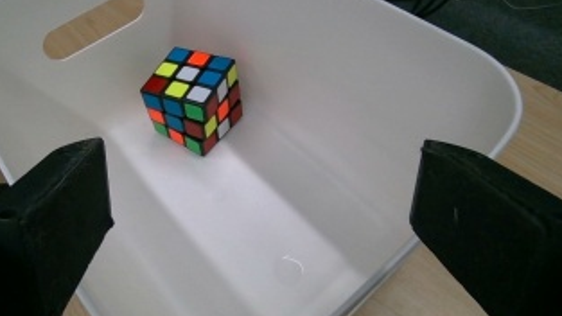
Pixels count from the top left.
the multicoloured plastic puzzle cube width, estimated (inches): 3.1
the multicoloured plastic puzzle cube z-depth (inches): 11.5
